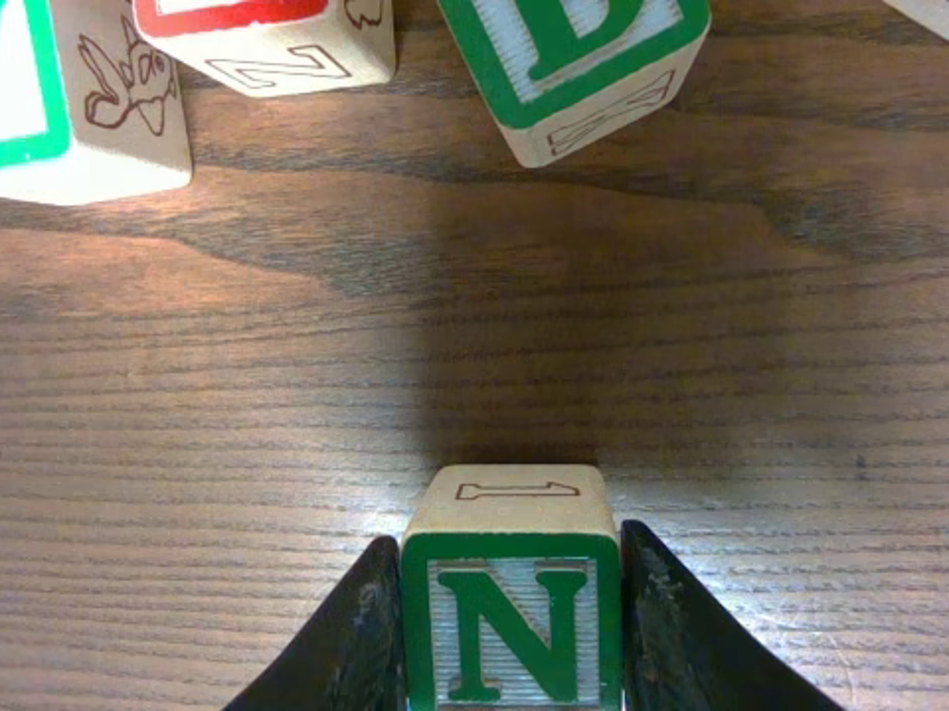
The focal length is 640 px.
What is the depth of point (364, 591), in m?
0.076
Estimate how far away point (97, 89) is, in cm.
9.8
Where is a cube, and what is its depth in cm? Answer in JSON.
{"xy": [511, 542], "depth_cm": 8.4}
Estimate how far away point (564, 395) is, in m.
0.117
